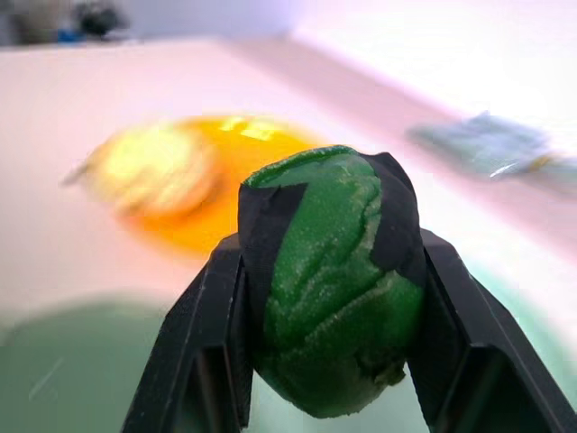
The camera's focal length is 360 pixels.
> Is the spot at [160, 188] nearer than 100 mm to the camera or not?
nope
> Is it the spot at [393, 76] or the spot at [286, 345] that's farther from the camera?
the spot at [393, 76]
> What's the z-distance of the spot at [347, 192] from the camera, in millimetres?
64 mm
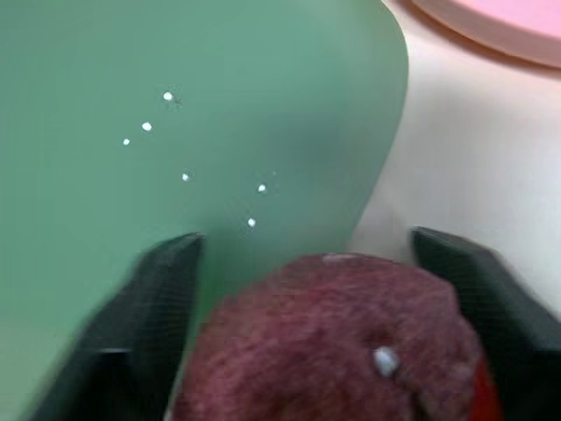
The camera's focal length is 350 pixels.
> Is the spot at [433, 21] nearer than 200 mm to the camera or not?
yep
> Is it the spot at [145, 305] or the spot at [528, 60] that's farther from the camera?
the spot at [528, 60]
> What's the z-distance of the spot at [520, 310] from the camera, in millimetres?
63 mm
